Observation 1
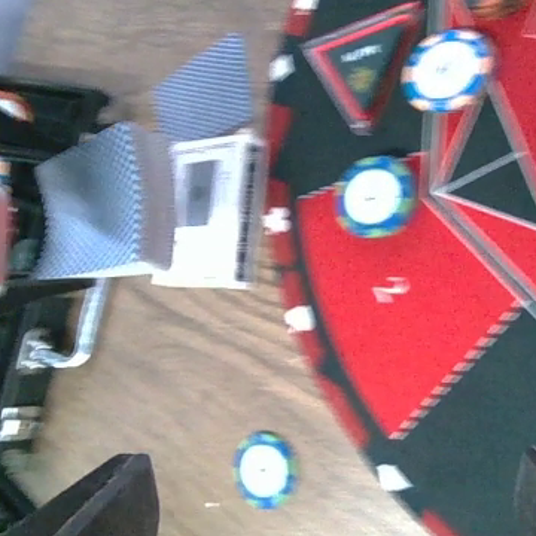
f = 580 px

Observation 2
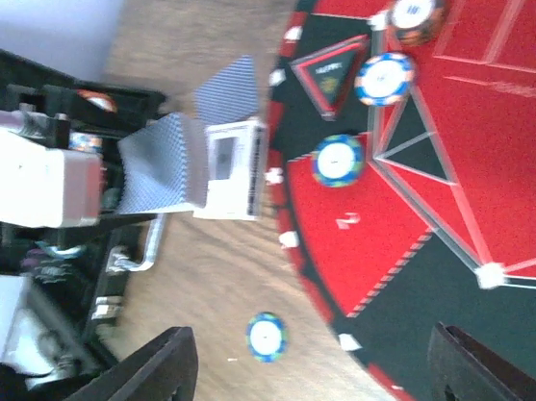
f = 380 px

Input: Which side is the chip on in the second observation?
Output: right
